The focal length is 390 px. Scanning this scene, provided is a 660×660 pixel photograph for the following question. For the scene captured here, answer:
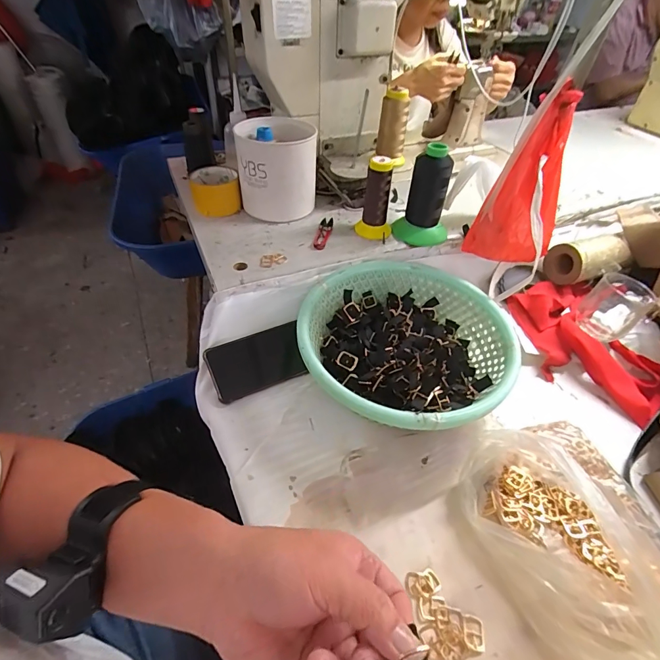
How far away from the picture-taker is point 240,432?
0.48 meters

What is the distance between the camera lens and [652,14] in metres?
1.40

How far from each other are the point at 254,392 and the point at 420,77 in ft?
2.28

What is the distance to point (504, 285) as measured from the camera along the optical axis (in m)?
0.66

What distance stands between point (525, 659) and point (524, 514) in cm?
11.8

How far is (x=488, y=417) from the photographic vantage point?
1.636 feet

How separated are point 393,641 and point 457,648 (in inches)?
8.08

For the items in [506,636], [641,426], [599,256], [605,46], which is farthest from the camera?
[605,46]

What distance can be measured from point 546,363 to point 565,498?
19.6 cm

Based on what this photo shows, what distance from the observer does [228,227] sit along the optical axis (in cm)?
66.3

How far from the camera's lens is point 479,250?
0.58 m

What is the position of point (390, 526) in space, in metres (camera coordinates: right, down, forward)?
(0.063, 0.204, 0.405)

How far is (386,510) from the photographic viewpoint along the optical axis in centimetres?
41.8

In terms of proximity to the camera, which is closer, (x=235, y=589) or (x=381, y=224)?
(x=235, y=589)

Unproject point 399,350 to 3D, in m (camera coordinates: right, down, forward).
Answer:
(0.085, 0.025, 0.480)

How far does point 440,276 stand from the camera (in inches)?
22.35

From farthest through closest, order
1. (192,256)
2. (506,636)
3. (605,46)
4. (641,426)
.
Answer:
(605,46) → (192,256) → (641,426) → (506,636)

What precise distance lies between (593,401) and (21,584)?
617 mm

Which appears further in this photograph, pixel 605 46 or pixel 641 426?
pixel 605 46

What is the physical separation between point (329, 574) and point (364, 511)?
8.92 inches

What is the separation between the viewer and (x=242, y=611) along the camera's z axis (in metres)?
0.20

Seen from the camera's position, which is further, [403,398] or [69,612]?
[403,398]

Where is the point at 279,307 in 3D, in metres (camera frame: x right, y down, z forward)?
(-0.071, -0.031, 0.554)
